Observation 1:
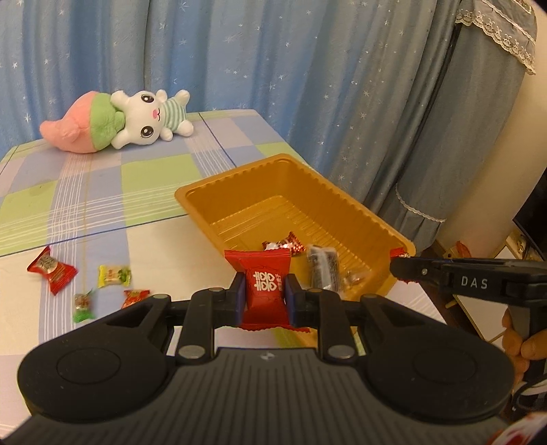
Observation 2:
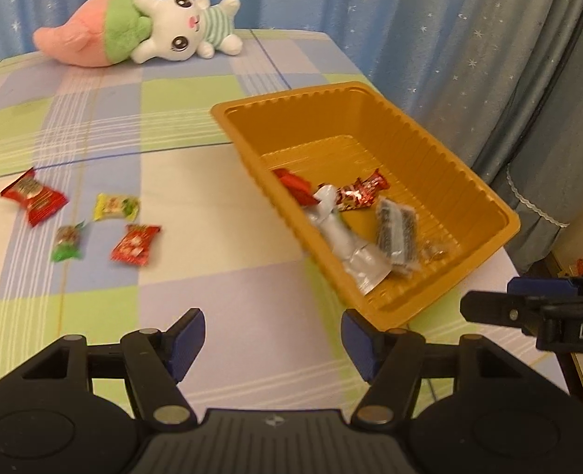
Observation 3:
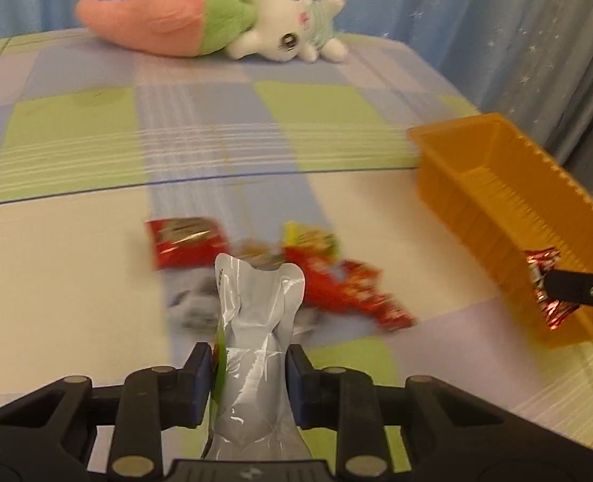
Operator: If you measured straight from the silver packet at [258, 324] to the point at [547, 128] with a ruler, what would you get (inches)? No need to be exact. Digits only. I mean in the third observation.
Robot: 55
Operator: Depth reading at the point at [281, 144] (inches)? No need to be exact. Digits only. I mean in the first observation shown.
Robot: 23
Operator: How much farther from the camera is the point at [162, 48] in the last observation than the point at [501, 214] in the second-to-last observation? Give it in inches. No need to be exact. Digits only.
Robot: 6
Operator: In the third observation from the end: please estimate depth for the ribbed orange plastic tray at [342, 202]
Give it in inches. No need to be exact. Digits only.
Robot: 15
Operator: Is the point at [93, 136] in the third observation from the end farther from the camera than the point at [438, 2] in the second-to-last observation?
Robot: no
